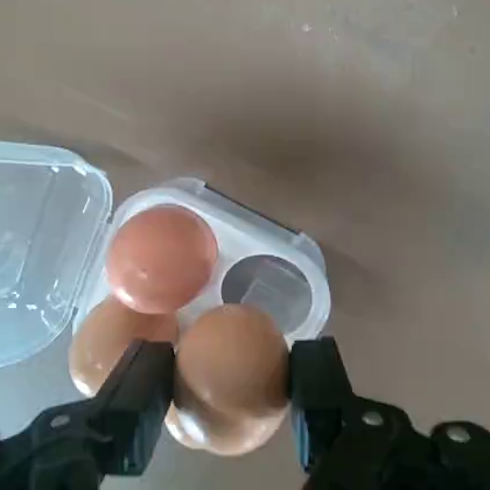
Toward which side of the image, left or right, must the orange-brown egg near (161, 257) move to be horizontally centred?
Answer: right
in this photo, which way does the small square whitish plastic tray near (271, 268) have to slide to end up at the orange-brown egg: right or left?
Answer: left
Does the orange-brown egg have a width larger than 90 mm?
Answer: No.
